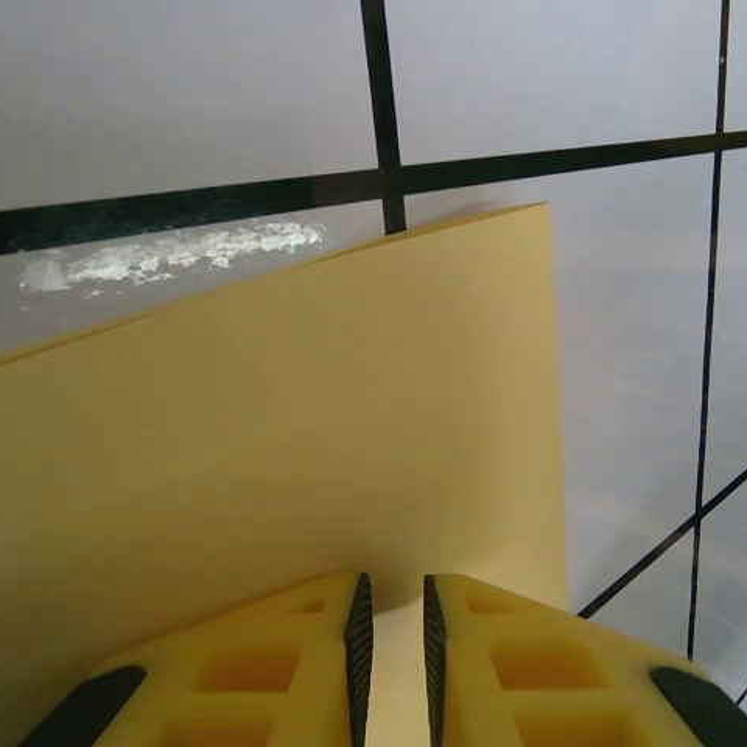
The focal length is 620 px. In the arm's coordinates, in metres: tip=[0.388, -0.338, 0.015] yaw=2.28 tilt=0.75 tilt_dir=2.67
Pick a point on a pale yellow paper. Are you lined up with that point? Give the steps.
Pale yellow paper: at (108, 483)
Going straight down, the gripper lands at: (384, 593)
Gap right in the image ≈ -0.039 m
Gap up in the image ≈ 0.027 m
Image right, in the arm's axes = (cos(yaw), sin(yaw)) = (cos(2.28), sin(2.28)) = (-0.651, 0.759)
Image up, in the arm's axes = (-sin(yaw), cos(yaw)) = (-0.759, -0.651)
Move = gap right × image right + gap up × image up = -0.039 × (-0.651, 0.759) + 0.027 × (-0.759, -0.651) = (0.005, -0.047) m
Goal = tip + move = (0.388, -0.338) + (0.005, -0.047) = (0.393, -0.385) m
Distance to move = √(0.005² + (-0.047)²) = 0.047 m
Lined up (within 0.02 m)? 0.047 ≥ 0.02, so no
